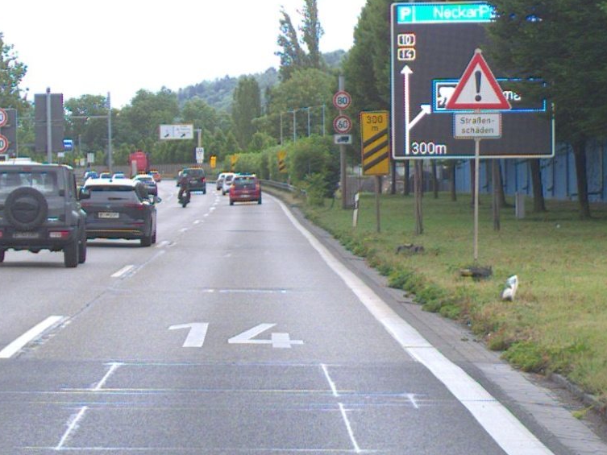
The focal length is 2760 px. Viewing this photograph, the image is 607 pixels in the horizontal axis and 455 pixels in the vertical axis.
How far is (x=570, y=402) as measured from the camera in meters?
18.6

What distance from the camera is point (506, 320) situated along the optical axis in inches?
1059

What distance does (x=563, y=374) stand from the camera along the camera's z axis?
21.0 m

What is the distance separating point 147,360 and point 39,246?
22.3 meters

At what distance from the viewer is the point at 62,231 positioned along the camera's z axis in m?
43.8

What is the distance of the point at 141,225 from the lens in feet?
189

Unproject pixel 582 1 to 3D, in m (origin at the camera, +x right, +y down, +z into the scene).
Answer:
(5.54, -4.46, 54.86)

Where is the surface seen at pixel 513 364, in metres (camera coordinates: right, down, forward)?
(1.68, 1.08, 22.07)

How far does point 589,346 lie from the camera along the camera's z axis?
21848 millimetres

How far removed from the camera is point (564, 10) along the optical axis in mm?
55647

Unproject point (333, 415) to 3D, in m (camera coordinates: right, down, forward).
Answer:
(0.19, 1.17, 17.27)

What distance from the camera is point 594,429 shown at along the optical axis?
16640 millimetres

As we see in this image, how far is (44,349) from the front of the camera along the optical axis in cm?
2309
